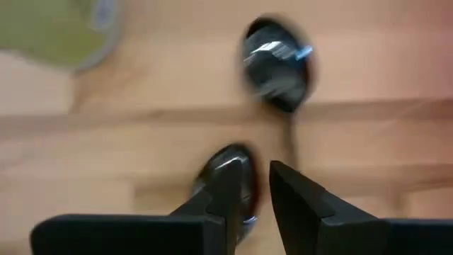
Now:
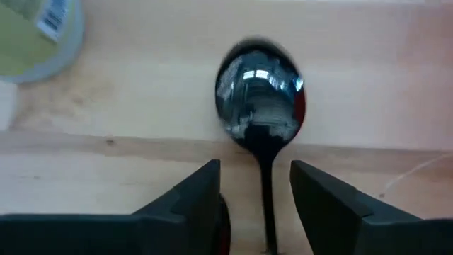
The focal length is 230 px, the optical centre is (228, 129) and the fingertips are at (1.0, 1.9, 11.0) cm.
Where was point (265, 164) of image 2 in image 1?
[285, 121]
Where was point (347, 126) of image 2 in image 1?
[351, 84]
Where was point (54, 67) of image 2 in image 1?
[101, 54]
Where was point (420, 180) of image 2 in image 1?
[405, 123]
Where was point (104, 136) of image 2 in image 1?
[150, 109]
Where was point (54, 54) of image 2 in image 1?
[102, 44]
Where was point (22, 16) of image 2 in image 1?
[82, 18]
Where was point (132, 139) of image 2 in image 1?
[173, 110]
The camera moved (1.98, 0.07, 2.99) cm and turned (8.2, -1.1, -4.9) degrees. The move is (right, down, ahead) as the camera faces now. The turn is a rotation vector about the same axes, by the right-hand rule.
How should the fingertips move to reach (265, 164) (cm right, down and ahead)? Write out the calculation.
Same point in image 1: (285, 121)
Lens distortion: small
With the camera's turn undone = (285, 121) rotated by (-8.2, 1.1, 4.9) degrees = (289, 159)
Disparity in x = 289 - 265 = 24 px
Pixels from centre = 289 - 228 = 61 px
Depth = (focal length × move right - pixels from centre × move ahead) / disparity = (230 × 1.98 - 61 × 2.99) / 24 = (455.4 - 182.39) / 24 = 273.01 / 24 = 11.4 cm
Right of the camera = (x - centre x) × depth / focal length = (265 - 228) × 11.4 / 230 = 1.8 cm
Down from the camera = (y - centre y) × depth / focal length = (164 - 129) × 11.4 / 230 = 1.7 cm
Offset = (right, down, depth) - fingertips = (1.8, 1.7, 11.4) - (1.0, 1.9, 11.0) = (0.8, -0.2, 0.4) cm
Would the fingertips close on that exact spot? yes
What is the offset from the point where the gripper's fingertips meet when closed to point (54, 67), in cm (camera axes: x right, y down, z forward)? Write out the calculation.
Same point in image 1: (101, 54)
Lens distortion: small
With the camera's turn undone = (101, 54) rotated by (-8.2, 1.1, 4.9) degrees = (117, 80)
Disparity in x = 117 - 54 = 63 px
Pixels from centre = 117 - 228 = -111 px
Depth = (focal length × move right - pixels from centre × move ahead) / disparity = (230 × 1.98 - (-111) × 2.99) / 63 = (455.4 - (-331.89)) / 63 = 787.29 / 63 = 12.5 cm
Right of the camera = (x - centre x) × depth / focal length = (54 - 228) × 12.5 / 230 = -9.5 cm
Down from the camera = (y - centre y) × depth / focal length = (67 - 129) × 12.5 / 230 = -3.4 cm
Offset = (right, down, depth) - fingertips = (-9.5, -3.4, 12.5) - (1.0, 1.9, 11.0) = (-10.5, -5.3, 1.5) cm
Would the fingertips close on that exact spot? no
